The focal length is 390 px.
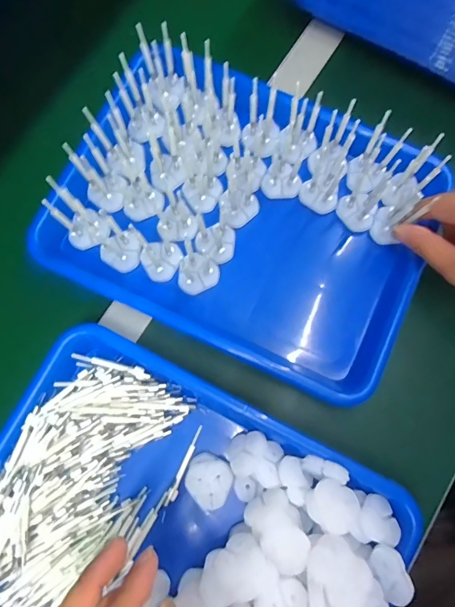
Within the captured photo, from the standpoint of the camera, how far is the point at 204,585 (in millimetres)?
282

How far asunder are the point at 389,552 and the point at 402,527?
25 millimetres

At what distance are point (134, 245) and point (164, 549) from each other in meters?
0.260

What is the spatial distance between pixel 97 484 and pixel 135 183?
0.864 feet

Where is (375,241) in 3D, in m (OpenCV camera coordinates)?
(0.140, -0.059, 0.372)

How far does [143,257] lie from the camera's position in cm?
36.2

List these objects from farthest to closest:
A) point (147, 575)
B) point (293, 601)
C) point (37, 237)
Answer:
point (37, 237)
point (293, 601)
point (147, 575)

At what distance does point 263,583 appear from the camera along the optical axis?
0.917 feet

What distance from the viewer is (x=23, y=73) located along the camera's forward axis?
50.5 centimetres

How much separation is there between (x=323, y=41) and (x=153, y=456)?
1.448 feet

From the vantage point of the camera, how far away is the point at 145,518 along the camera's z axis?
0.323 metres

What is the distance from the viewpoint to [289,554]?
28.7cm

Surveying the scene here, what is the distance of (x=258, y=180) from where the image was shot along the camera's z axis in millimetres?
381

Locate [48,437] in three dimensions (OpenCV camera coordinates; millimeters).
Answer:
(-145, 109, 321)

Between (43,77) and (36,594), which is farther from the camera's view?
(43,77)

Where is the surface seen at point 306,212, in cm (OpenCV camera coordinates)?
(7.7, -8.8, 38.4)

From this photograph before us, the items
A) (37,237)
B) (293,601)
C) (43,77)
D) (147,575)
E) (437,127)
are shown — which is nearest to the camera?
(147,575)

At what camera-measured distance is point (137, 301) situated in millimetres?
350

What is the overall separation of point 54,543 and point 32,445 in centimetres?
7.7

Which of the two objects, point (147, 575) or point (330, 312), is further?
point (330, 312)

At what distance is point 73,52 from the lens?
52.3 cm

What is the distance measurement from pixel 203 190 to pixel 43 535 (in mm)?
318

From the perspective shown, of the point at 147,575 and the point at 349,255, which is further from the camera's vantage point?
the point at 349,255
